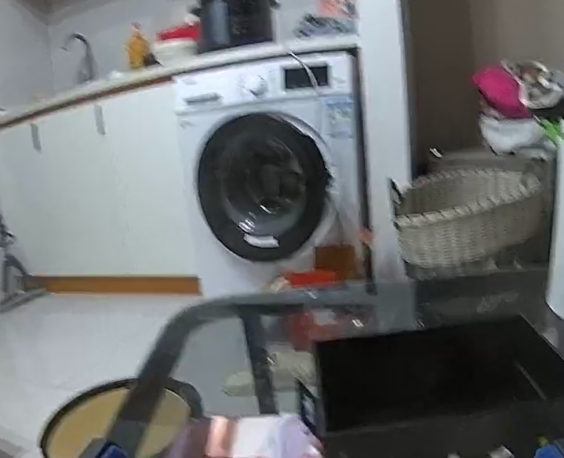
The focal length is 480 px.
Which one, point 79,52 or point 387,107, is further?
point 79,52

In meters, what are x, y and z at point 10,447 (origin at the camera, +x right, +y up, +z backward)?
(-0.741, -0.539, -1.036)

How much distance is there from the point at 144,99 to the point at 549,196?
1.453 m

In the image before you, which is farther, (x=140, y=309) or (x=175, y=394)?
(x=140, y=309)

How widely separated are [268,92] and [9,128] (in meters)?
1.371

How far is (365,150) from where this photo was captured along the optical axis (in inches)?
58.45

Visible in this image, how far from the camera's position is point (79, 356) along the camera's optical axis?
1.519 meters

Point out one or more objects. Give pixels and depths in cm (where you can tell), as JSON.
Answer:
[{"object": "open black box", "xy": [450, 409]}, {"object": "washing machine", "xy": [270, 180], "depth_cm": 161.1}]

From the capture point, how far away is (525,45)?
167.7cm

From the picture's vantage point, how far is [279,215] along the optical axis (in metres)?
1.565

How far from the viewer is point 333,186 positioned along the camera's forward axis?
1492 mm

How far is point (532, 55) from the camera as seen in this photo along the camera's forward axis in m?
1.676

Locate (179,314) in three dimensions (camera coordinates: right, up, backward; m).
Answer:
(-0.141, -0.114, -0.641)

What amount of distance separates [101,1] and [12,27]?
51.3 centimetres

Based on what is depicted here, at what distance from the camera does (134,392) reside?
0.462 metres

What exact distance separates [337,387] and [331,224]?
117.2cm

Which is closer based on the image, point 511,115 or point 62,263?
point 511,115

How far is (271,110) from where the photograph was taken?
4.856 ft
